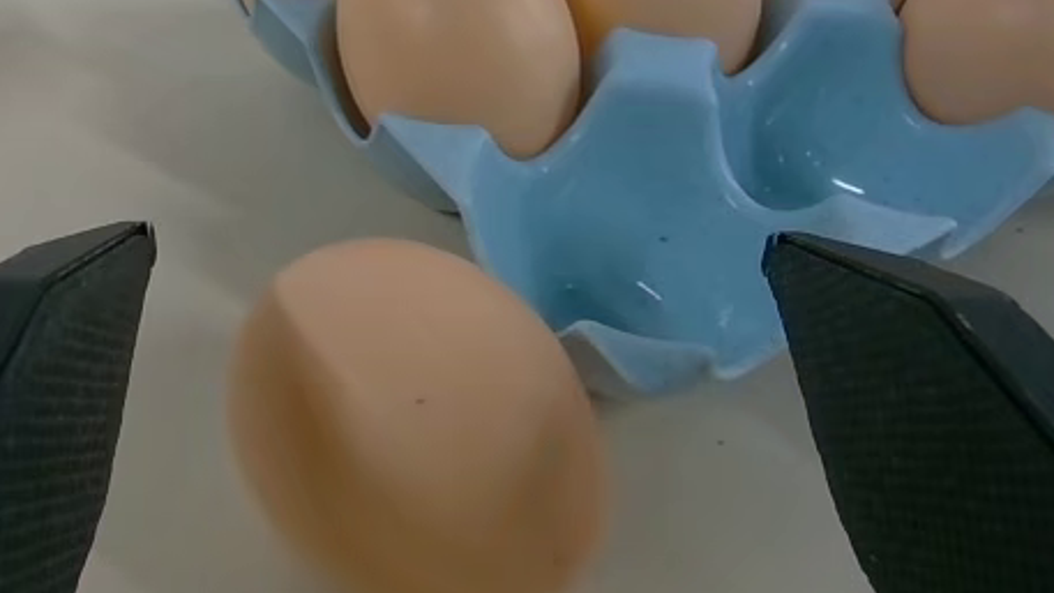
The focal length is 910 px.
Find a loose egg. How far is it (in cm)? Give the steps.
Pixel: (413, 432)
Edge pixels: (270, 286), (568, 585)
Size in pixels = sqrt((568 - 270)^2 + (585 - 286)^2) = 422 px
Actual size ≈ 4.8 cm
Distance from the camera = focal length * actual size / size in pixels = 910 * 4.8 / 422 = 10.4 cm
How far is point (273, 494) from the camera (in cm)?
10.3
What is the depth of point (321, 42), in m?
0.17
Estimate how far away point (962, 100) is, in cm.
16.6
